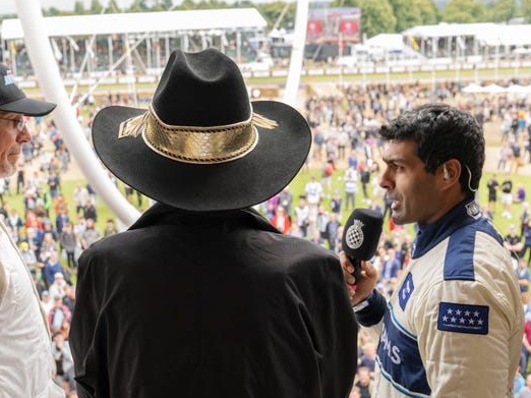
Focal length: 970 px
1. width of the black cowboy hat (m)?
About 0.34 metres.
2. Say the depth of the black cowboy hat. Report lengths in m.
About 1.51 metres from the camera.
